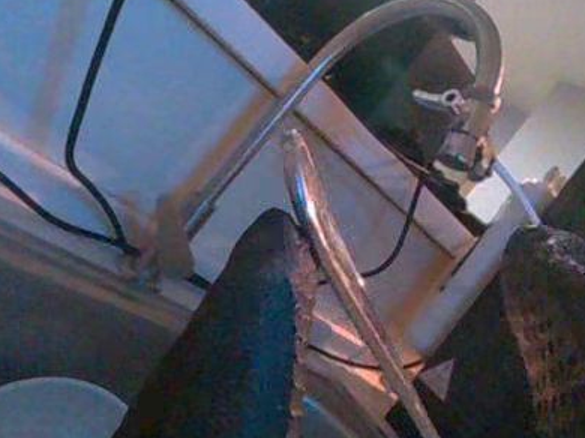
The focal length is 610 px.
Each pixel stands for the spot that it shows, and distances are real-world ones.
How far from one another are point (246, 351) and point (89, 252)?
47.2cm

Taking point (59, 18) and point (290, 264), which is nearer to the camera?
point (290, 264)

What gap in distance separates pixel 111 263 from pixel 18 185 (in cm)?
9.4

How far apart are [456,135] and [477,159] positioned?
0.02 meters

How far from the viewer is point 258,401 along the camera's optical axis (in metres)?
0.06

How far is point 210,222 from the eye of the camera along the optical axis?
0.61 meters

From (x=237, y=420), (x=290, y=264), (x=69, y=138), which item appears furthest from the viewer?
(x=69, y=138)

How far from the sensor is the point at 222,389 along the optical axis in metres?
0.06

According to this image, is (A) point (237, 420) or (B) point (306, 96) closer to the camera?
(A) point (237, 420)

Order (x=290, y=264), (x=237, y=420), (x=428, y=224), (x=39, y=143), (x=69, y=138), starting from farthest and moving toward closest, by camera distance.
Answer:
(x=428, y=224), (x=39, y=143), (x=69, y=138), (x=290, y=264), (x=237, y=420)

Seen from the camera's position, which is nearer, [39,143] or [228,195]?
[39,143]

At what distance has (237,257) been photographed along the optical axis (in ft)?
0.28

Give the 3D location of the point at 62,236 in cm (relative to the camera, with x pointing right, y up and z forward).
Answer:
(-18.3, -1.4, 49.9)

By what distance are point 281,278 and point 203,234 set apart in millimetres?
542

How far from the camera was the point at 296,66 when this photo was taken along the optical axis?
546 mm

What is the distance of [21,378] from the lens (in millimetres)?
477

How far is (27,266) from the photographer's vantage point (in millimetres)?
447

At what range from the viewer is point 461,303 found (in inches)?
25.45

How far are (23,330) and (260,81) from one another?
0.913 ft

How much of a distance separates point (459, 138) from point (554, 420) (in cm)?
32.8

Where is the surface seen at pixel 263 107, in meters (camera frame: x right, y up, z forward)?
(-0.028, 0.103, 0.563)

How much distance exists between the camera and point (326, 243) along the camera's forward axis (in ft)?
0.33

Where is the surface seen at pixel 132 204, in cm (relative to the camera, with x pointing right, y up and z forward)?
(-14.1, 1.2, 54.8)
